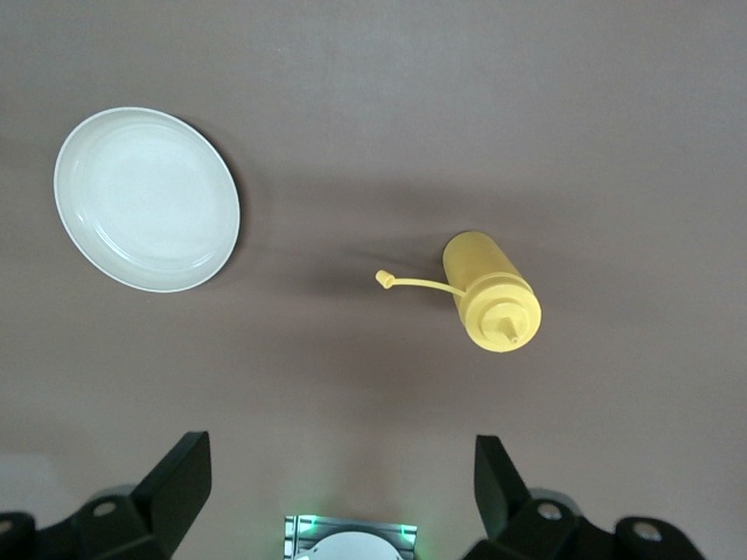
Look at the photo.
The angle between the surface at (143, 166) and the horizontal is 1°.
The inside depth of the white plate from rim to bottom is 17 millimeters.
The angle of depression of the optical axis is 69°.
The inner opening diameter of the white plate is 189 millimeters.
